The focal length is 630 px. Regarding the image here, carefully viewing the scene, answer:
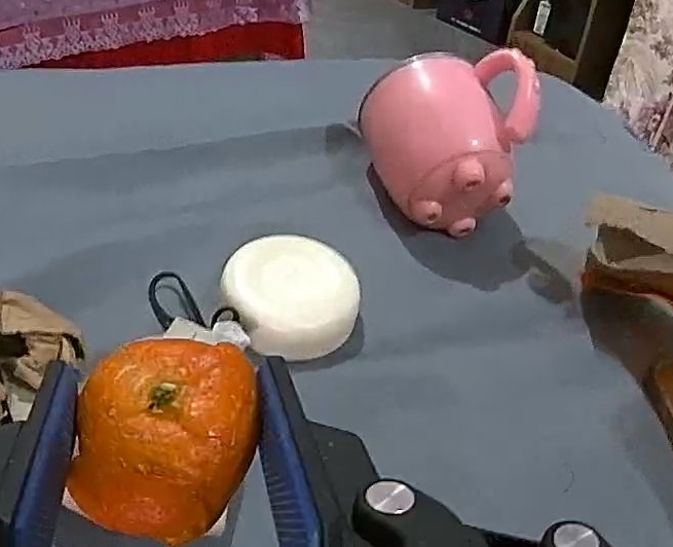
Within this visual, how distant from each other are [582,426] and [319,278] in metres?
0.135

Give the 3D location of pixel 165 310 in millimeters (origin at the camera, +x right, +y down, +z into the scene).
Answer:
(-71, 16, 259)

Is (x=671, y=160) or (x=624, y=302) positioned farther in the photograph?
(x=671, y=160)

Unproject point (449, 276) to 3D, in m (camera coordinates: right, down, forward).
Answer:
(0.057, 0.002, 0.314)

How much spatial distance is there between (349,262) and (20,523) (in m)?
0.245

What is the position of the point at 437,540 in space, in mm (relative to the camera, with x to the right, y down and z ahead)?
(14, 33, 74)

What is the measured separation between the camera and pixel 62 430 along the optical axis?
0.306ft

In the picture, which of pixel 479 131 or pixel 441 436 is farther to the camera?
pixel 479 131

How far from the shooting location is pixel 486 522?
21.7 cm

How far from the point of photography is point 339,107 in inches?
16.04

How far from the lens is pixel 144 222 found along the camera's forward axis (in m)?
0.291

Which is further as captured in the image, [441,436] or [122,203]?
[122,203]

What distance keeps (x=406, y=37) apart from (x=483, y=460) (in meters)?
2.006

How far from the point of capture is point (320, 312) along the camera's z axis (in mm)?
260

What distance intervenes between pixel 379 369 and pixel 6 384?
146mm

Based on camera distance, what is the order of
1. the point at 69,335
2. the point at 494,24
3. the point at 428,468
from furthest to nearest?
the point at 494,24, the point at 428,468, the point at 69,335

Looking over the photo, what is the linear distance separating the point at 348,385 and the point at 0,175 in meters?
0.204

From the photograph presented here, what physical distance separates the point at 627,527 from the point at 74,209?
289 mm

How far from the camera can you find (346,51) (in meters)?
1.851

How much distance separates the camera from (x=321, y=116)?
393mm

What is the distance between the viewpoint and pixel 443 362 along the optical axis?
10.69 inches

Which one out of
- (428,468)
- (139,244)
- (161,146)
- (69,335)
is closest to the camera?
(69,335)

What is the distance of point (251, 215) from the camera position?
0.313 meters
